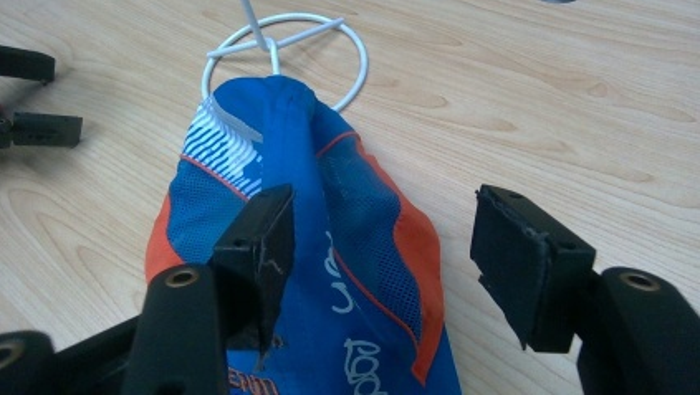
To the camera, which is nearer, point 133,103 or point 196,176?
point 196,176

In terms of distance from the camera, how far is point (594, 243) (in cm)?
20.6

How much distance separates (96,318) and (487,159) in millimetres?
265

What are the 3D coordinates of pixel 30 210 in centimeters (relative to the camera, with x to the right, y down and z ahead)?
(-23.2, 1.0, 25.9)

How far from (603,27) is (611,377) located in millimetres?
322

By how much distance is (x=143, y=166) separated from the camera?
0.27 meters

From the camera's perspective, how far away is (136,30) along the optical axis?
350 millimetres

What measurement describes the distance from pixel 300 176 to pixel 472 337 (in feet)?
0.41

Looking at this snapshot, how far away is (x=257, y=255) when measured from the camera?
0.07 meters

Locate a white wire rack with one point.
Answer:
(283, 48)

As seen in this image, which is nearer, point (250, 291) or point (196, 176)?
point (250, 291)

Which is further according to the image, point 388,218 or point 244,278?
point 388,218

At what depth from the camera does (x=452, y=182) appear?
0.23 m

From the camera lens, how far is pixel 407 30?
12.08 inches

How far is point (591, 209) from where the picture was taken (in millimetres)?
216

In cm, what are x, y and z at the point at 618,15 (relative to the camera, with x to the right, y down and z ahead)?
(21.6, -14.7, 28.8)

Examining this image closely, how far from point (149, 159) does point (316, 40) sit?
169 millimetres

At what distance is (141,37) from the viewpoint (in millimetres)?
345
